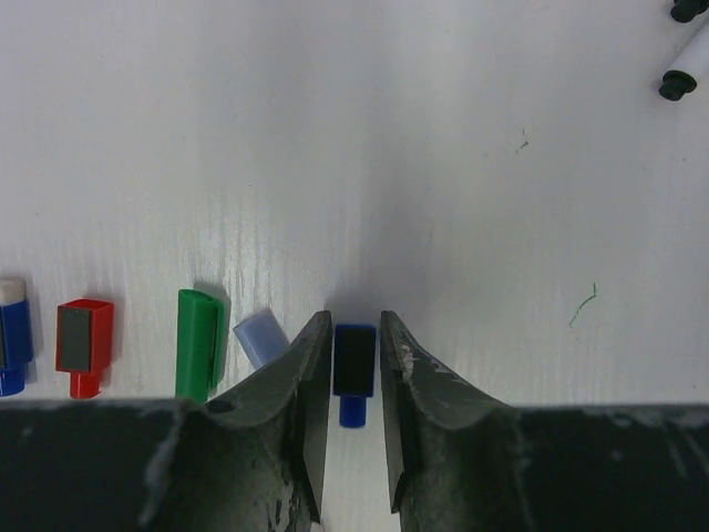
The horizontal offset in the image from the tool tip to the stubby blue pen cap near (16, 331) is 11.6 centimeters left.
